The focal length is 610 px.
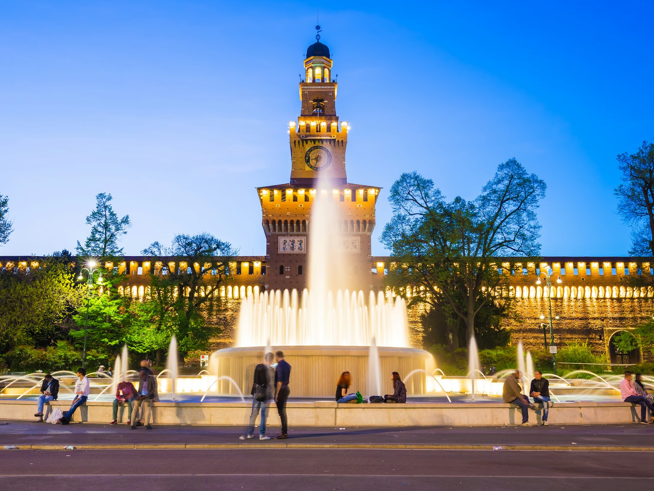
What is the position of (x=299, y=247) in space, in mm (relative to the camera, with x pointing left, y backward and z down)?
(2495, -55737, 158)

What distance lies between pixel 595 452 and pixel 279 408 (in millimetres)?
4881

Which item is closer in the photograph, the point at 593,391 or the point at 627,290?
the point at 593,391

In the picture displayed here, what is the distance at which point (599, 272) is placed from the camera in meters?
60.3

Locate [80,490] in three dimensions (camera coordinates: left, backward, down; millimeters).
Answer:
(2499, -6117, 2482)

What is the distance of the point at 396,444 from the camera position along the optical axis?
951 cm

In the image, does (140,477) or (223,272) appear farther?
(223,272)

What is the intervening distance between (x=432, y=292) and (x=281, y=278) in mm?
19083

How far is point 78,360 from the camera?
40080 millimetres

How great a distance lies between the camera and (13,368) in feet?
125

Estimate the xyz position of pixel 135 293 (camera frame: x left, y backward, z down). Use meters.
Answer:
(18.40, -58.26, 4.63)

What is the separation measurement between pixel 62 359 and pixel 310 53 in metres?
42.2

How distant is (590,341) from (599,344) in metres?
0.89

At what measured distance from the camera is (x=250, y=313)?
26.2 m

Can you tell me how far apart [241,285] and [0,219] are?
90.3 ft

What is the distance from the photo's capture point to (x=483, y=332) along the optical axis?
4630 cm

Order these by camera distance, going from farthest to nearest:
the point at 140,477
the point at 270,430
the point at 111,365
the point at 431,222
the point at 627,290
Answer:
the point at 627,290, the point at 111,365, the point at 431,222, the point at 270,430, the point at 140,477

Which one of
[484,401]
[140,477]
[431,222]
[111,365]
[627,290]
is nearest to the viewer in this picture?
[140,477]

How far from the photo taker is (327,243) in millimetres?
56518

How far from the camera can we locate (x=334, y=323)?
26.0 meters

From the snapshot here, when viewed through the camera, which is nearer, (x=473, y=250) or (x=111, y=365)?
(x=473, y=250)

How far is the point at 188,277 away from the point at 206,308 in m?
3.56

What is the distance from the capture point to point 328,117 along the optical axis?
6290 cm
